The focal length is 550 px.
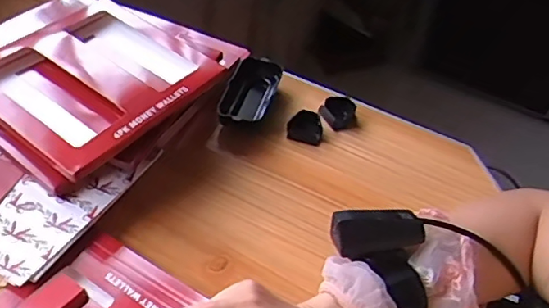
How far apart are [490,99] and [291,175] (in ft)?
5.237

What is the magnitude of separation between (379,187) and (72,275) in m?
0.308

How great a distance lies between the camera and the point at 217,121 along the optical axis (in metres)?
0.627

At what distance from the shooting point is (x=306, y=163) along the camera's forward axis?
591 millimetres

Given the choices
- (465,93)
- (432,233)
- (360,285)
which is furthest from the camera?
(465,93)

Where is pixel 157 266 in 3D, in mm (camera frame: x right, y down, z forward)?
(-101, 98, 481)

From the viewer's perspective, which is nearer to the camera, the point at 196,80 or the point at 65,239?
the point at 65,239

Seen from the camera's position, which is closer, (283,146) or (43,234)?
(43,234)

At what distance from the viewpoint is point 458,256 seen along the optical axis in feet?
1.439

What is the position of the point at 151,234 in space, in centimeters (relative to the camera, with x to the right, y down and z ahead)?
(-11.4, 7.4, 51.0)

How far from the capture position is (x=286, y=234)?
527 mm

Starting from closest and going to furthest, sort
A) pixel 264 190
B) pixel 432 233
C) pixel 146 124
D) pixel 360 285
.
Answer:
pixel 360 285 < pixel 432 233 < pixel 146 124 < pixel 264 190

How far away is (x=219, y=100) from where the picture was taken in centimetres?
63.4

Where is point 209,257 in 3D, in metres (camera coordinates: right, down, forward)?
(-0.059, 0.093, 0.499)

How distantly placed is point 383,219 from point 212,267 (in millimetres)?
160

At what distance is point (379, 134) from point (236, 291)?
1.032 feet

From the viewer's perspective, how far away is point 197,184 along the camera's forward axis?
56.3 cm

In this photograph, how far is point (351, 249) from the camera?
0.433 meters

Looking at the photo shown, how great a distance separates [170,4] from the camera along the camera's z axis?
5.742 ft

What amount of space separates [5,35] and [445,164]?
0.508m

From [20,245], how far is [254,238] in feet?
0.663

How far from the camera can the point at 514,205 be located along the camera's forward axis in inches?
19.02

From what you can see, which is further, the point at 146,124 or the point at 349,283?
the point at 146,124
